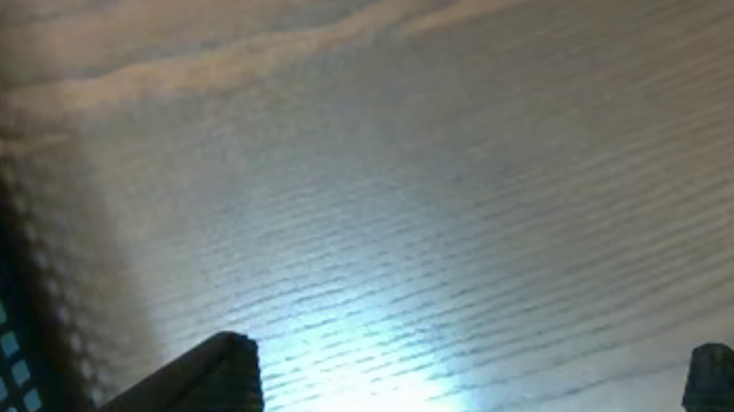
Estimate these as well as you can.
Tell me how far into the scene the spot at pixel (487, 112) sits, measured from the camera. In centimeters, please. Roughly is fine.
27 cm.
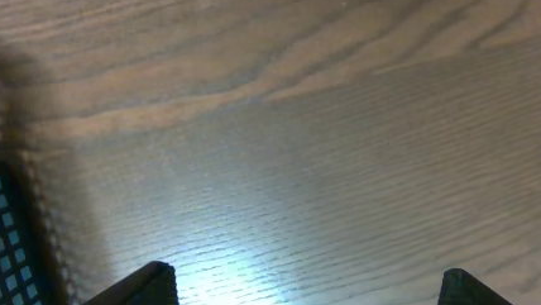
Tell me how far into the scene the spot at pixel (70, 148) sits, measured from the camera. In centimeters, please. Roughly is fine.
29 cm.
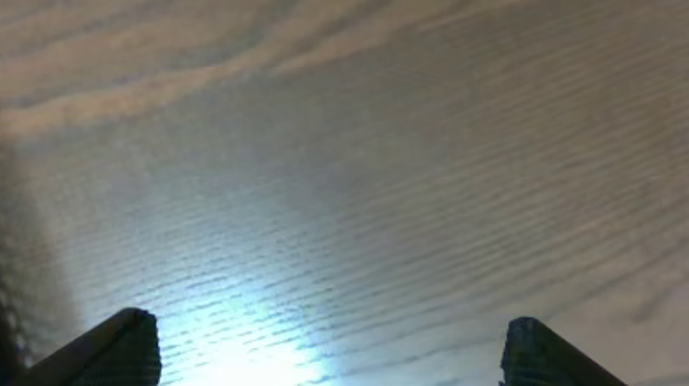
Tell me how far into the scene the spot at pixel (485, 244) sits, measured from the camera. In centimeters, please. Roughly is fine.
29 cm.
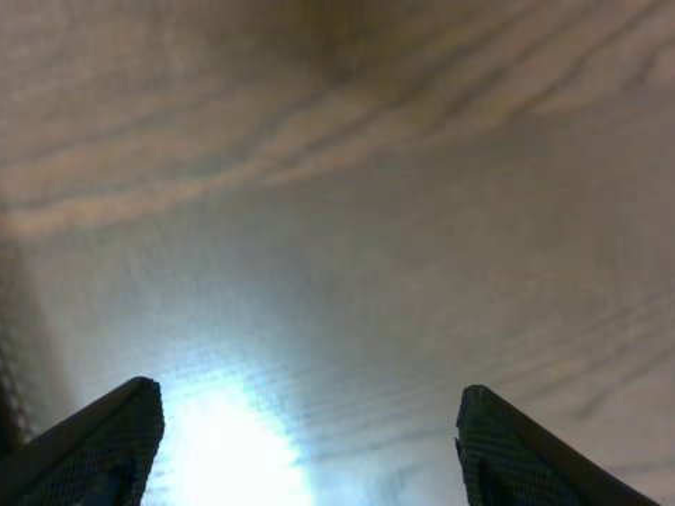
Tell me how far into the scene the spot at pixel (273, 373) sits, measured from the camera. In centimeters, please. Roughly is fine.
26 cm.
